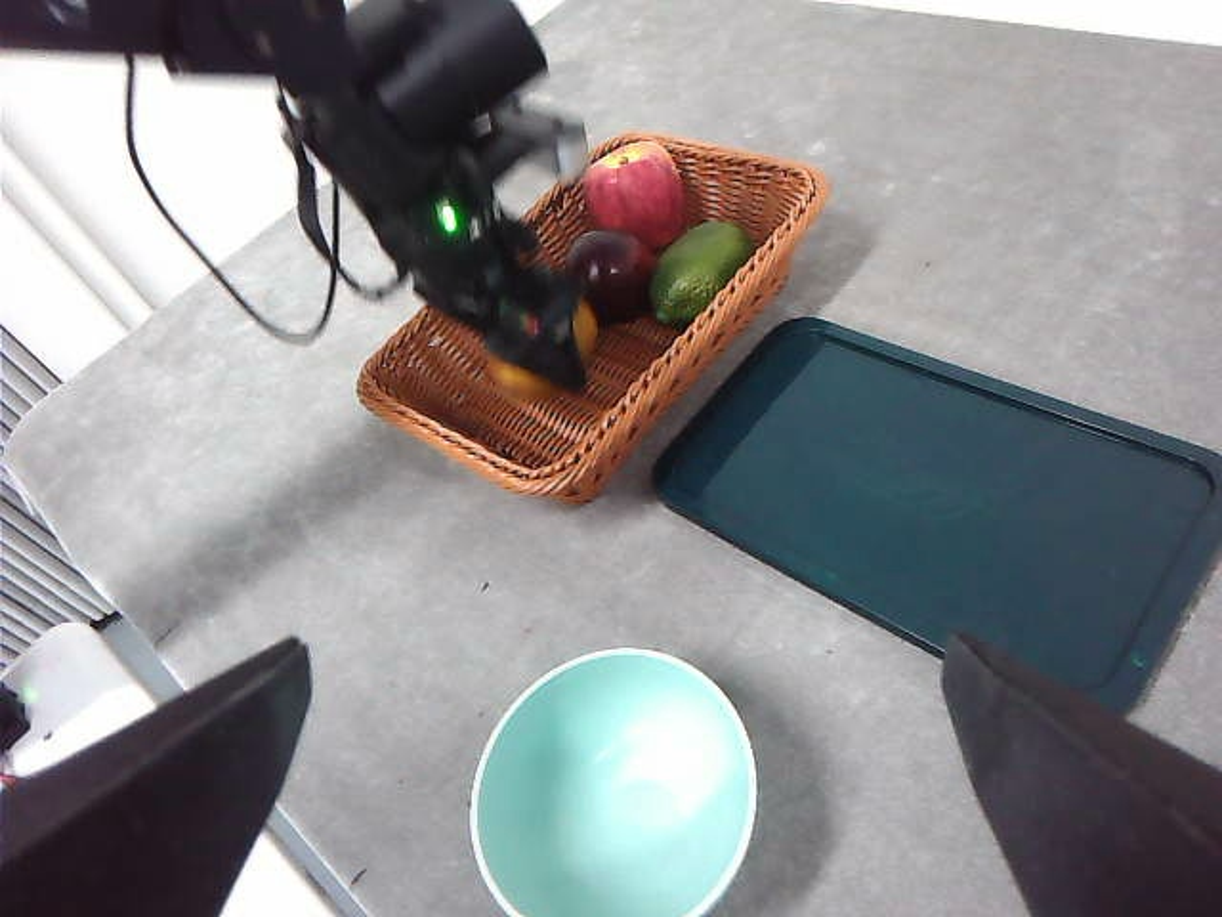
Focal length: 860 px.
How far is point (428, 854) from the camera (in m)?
0.411
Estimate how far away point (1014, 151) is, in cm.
60.7
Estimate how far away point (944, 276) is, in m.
0.552
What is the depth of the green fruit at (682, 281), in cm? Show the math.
True size ≈ 7.5 cm
Edges: (654, 314), (734, 224)
Size in the image = sqrt((734 - 654)^2 + (314 - 224)^2) = 120 px
Depth = focal length * true size / size in the image = 860 * 7.5 / 120 = 53.8 cm
